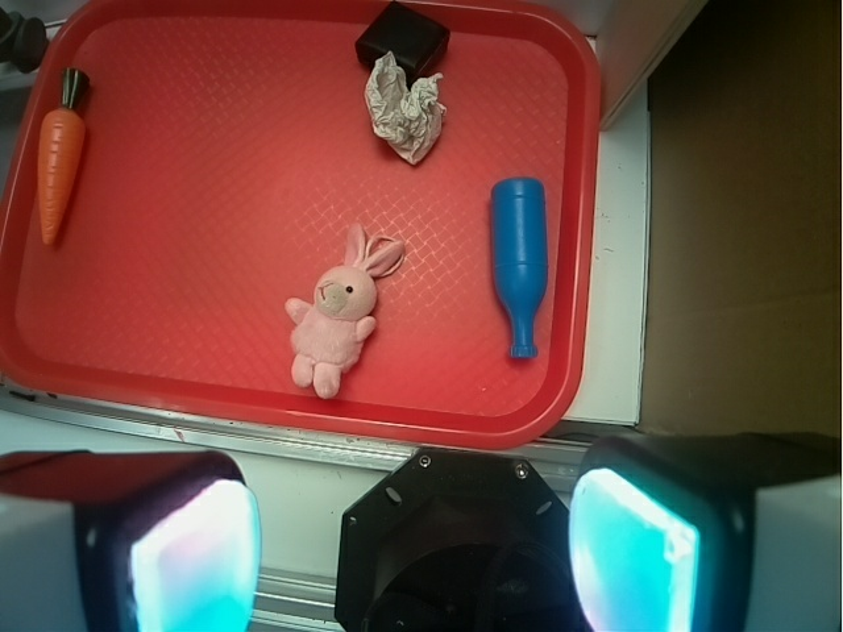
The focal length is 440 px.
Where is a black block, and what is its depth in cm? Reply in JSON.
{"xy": [402, 37], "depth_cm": 27.7}
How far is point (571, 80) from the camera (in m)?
0.290
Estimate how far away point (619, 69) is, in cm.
26.0
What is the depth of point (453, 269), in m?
0.284
